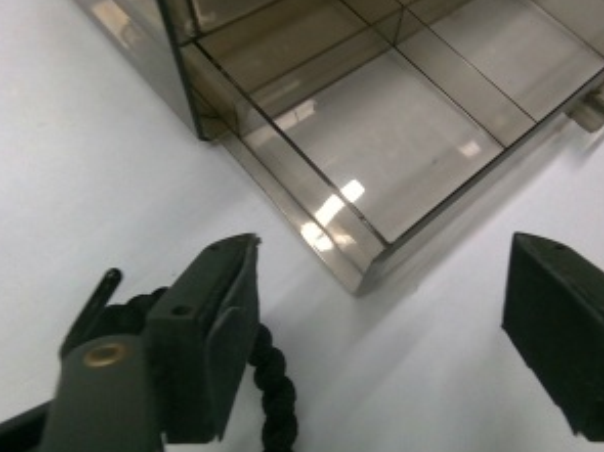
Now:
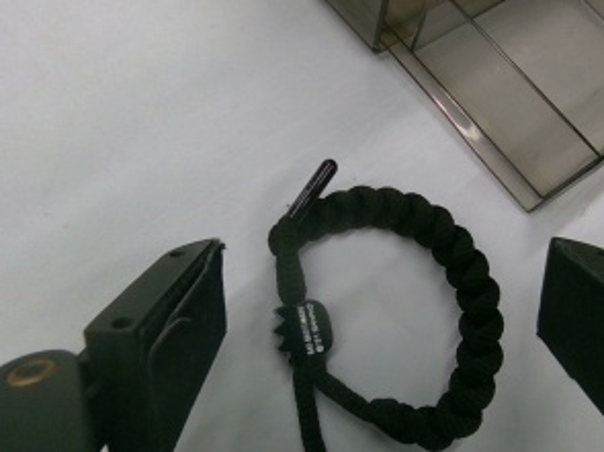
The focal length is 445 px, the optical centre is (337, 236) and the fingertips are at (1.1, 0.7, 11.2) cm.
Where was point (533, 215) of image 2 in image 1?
[361, 299]
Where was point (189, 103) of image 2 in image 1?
[7, 207]
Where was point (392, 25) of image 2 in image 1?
[221, 112]
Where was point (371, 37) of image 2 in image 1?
[193, 126]
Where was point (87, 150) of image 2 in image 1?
out of view
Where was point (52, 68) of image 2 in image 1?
out of view
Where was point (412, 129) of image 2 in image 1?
[240, 216]
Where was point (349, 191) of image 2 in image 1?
[152, 293]
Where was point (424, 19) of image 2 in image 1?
[249, 102]
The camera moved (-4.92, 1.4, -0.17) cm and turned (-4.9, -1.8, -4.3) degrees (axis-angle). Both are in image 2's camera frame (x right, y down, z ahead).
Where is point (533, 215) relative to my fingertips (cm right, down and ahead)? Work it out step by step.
Match in image 1: (361, 299)
Lens distortion: small
Corrected for the turn = (361, 299) rotated by (4.9, 1.8, 4.3) degrees = (371, 263)
Disparity in x = 371 - 533 = -162 px
Pixels from centre = 371 - 337 = 34 px
Depth = (focal length * move right - pixels from centre * move ahead) / disparity = (445 * (-4.92) - 34 * (-0.17)) / (-162) = (-2189.4 - (-5.78)) / (-162) = -2183.62 / (-162) = 13.5 cm
Right of the camera = (x - centre x) * depth / focal length = (533 - 337) * 13.5 / 445 = 5.9 cm
Down from the camera = (y - centre y) * depth / focal length = (215 - 236) * 13.5 / 445 = -0.6 cm
From the fingertips = (right, down, depth) - fingertips = (5.9, -0.6, 13.5) - (1.1, 0.7, 11.2) = (4.8, -1.3, 2.3) cm
If I closed now, would that point be between the fingertips? no
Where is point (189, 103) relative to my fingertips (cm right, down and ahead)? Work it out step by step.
Match in image 1: (7, 207)
Lens distortion: small
Corrected for the turn = (7, 207) rotated by (4.9, 1.8, 4.3) degrees = (29, 146)
Disparity in x = 29 - 189 = -160 px
Pixels from centre = 29 - 337 = -308 px
Depth = (focal length * move right - pixels from centre * move ahead) / disparity = (445 * (-4.92) - (-308) * (-0.17)) / (-160) = (-2189.4 - 52.36) / (-160) = -2241.76 / (-160) = 14.0 cm
Right of the camera = (x - centre x) * depth / focal length = (189 - 337) * 14.0 / 445 = -4.7 cm
Down from the camera = (y - centre y) * depth / focal length = (103 - 236) * 14.0 / 445 = -4.2 cm
From the fingertips = (right, down, depth) - fingertips = (-4.7, -4.2, 14.0) - (1.1, 0.7, 11.2) = (-5.8, -4.9, 2.8) cm
If I closed now, would that point be between the fingertips? no
